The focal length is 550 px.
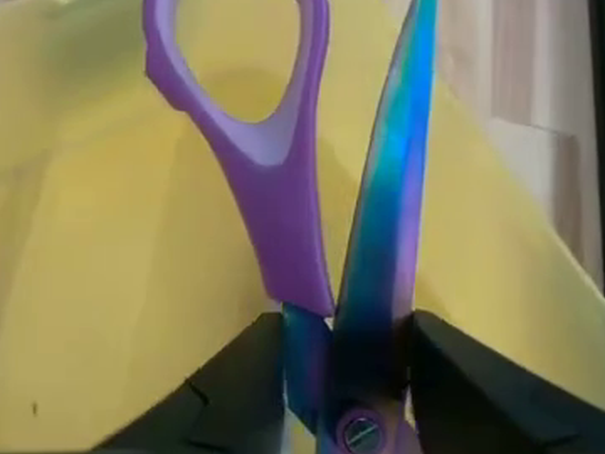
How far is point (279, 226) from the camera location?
0.102 meters

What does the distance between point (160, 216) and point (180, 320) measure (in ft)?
0.134

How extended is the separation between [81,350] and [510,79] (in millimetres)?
222

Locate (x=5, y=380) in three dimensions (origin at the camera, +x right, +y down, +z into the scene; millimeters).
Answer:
(-98, 51, 179)

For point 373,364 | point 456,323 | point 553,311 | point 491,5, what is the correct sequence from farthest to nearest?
point 491,5, point 456,323, point 553,311, point 373,364

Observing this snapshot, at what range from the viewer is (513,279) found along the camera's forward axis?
0.185 meters

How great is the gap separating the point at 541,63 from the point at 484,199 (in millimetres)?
132

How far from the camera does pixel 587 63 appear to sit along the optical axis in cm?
27.7

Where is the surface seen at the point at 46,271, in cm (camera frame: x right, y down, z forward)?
(-9.1, 1.6, 19.4)

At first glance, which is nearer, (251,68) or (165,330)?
(165,330)

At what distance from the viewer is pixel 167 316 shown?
196 millimetres

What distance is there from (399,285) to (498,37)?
0.219m

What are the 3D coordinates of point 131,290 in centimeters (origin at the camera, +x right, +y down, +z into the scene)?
(-6.1, 2.3, 19.7)

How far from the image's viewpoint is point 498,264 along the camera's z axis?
0.189m

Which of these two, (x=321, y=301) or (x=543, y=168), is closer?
(x=321, y=301)

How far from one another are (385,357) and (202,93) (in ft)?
0.195

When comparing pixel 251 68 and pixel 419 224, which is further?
pixel 251 68

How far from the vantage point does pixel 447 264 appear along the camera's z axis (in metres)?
0.215

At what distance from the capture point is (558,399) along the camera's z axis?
0.224 ft

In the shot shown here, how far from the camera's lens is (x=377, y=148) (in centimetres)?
9.7

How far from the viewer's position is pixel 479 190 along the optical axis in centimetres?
17.8

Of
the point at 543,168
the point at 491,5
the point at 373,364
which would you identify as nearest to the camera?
the point at 373,364

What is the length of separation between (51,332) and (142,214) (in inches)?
2.07
